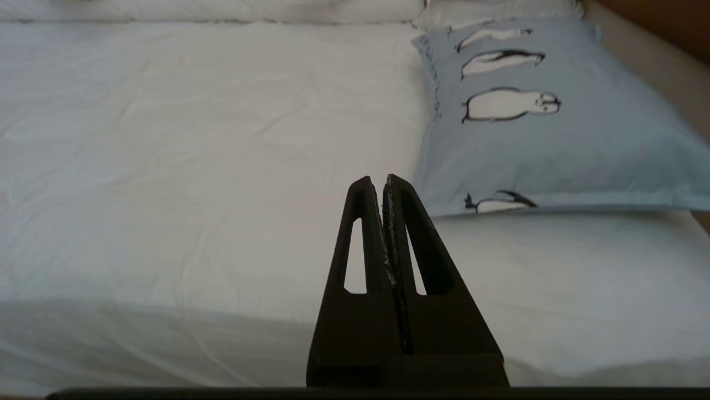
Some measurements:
**What's the as-the-crow-flies distance from the penguin pillow located at (549,116) to the point at (424,49)? Measure in centimetres.**
The straight-line distance between the penguin pillow located at (549,116) and the point at (424,49) is 42.3 centimeters.

**Which is further off, the penguin pillow located at (549,116) or the point at (424,49)?**
Depth comparison of the penguin pillow located at (549,116) and the point at (424,49): the farther is the point at (424,49).

**What is the distance between the camera and the point at (603,175)? Measure in centimetres.**
The photo places the point at (603,175) at a depth of 41.2 centimeters.

